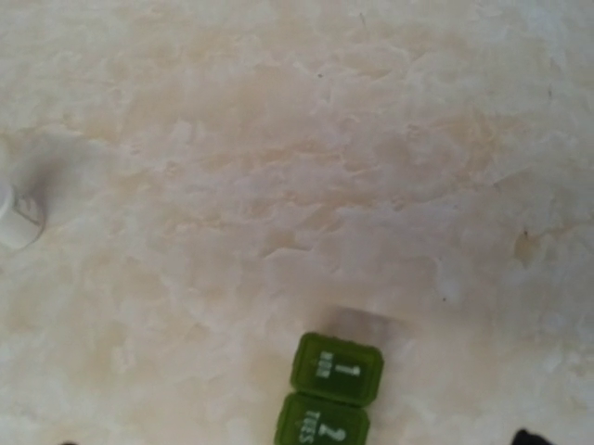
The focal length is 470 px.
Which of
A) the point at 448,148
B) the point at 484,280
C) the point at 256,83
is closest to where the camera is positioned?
the point at 484,280

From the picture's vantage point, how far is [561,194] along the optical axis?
26.5cm

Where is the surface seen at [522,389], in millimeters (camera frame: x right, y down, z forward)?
(122, 89, 230)

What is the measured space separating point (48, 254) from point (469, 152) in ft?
0.865

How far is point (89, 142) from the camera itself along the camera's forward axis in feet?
0.965

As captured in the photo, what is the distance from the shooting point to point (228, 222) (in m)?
0.270

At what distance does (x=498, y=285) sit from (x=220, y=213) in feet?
0.534

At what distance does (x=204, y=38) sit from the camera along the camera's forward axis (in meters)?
0.318

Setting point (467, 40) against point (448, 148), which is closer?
point (448, 148)

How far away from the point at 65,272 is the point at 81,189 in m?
0.053

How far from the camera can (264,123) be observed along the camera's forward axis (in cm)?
29.1

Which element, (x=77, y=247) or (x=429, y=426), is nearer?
(x=429, y=426)

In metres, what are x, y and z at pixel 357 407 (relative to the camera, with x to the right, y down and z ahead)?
(0.030, 0.086, 0.210)

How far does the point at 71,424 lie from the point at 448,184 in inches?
10.01

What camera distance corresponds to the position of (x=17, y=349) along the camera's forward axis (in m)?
0.250

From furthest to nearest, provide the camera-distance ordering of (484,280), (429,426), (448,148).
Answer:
(448,148) > (484,280) > (429,426)

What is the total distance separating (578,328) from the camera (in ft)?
0.782

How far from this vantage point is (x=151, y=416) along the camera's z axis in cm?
23.5

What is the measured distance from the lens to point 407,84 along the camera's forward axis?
0.296 metres

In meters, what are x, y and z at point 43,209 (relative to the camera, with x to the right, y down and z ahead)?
(-0.158, -0.008, 0.279)

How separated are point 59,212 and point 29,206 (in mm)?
22

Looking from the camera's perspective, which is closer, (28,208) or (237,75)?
(28,208)

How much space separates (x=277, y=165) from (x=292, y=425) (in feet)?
0.483
